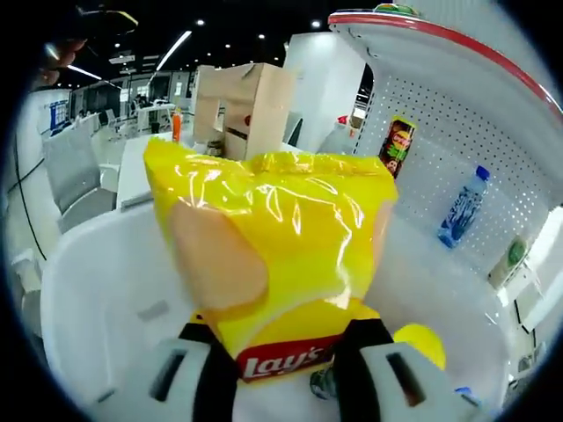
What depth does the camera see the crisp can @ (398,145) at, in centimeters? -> approximately 35 cm
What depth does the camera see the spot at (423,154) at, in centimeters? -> approximately 40 cm
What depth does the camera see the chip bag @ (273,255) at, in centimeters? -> approximately 5 cm
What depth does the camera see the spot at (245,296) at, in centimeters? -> approximately 5 cm
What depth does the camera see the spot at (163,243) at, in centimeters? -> approximately 15 cm
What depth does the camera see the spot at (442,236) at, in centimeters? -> approximately 33 cm
